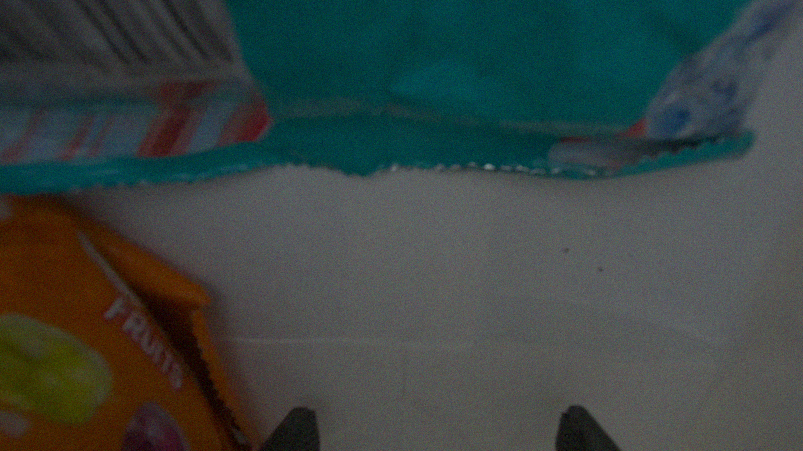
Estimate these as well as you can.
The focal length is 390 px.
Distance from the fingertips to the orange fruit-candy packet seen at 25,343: 8 centimetres.
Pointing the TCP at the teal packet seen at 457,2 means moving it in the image up.
